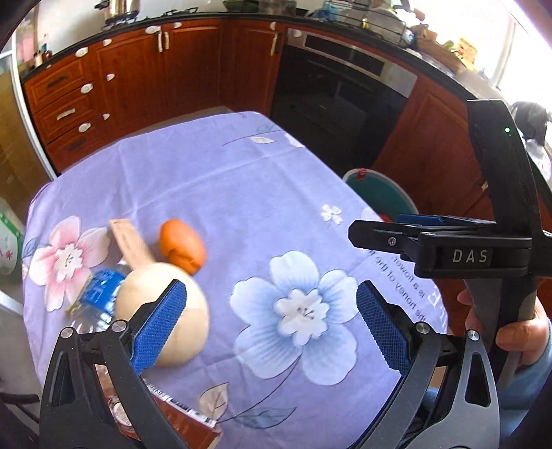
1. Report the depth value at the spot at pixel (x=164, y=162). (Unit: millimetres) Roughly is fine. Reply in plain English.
Approximately 330 mm.
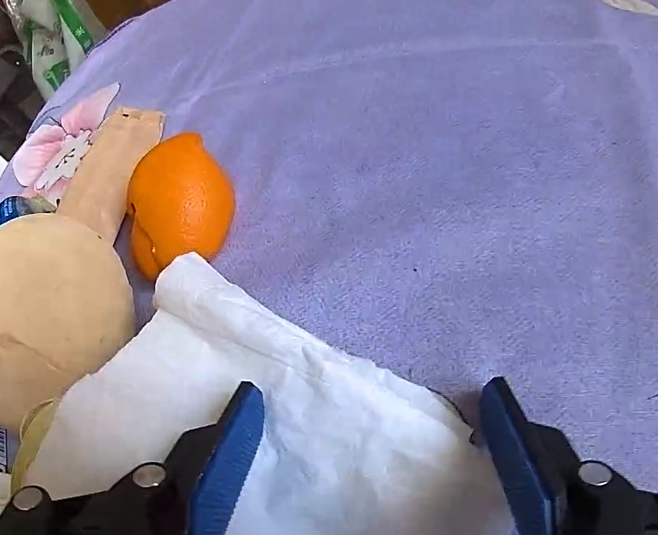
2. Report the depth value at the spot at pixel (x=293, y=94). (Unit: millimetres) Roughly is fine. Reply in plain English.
Approximately 224 mm.
